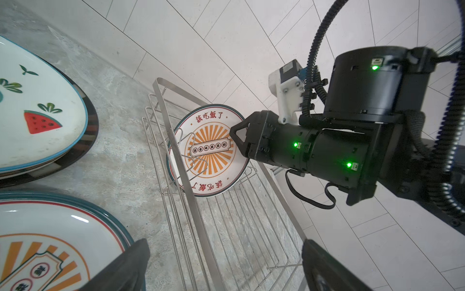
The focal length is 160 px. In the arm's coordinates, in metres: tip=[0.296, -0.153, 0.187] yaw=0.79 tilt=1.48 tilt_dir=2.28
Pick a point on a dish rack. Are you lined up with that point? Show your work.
Dish rack: pixel (236, 231)
Where the gripper would land, going straight down: below the image
Gap right in the image ~ 0.207 m
Gap up in the image ~ 0.181 m
Image right, in the arm's axes = (cos(yaw), sin(yaw)) = (cos(0.79), sin(0.79)) = (0.704, 0.710)
Image up, in the arm's axes = (-sin(yaw), cos(yaw)) = (-0.710, 0.704)
Move = gap right * image right + gap up * image up = 0.207 * (0.704, 0.710) + 0.181 * (-0.710, 0.704) = (0.017, 0.274) m
Goal = tip + move = (0.296, -0.153) + (0.017, 0.274) = (0.313, 0.121) m
Length of the move = sqrt(0.017**2 + 0.274**2) = 0.275 m
Lined up (within 0.02 m)? 0.275 >= 0.02, so no
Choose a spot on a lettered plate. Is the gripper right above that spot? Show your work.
Lettered plate: pixel (213, 161)
Where the gripper would land, going straight down: below the image
Gap right in the image ~ 0.045 m
Gap up in the image ~ 0.201 m
Image right, in the arm's axes = (cos(yaw), sin(yaw)) = (cos(0.79), sin(0.79)) = (0.704, 0.710)
Image up, in the arm's axes = (-sin(yaw), cos(yaw)) = (-0.710, 0.704)
Move = gap right * image right + gap up * image up = 0.045 * (0.704, 0.710) + 0.201 * (-0.710, 0.704) = (-0.111, 0.173) m
Goal = tip + move = (0.296, -0.153) + (-0.111, 0.173) = (0.185, 0.020) m
Length of the move = sqrt((-0.111)**2 + 0.173**2) = 0.206 m
Lined up (within 0.02 m)? 0.206 >= 0.02, so no
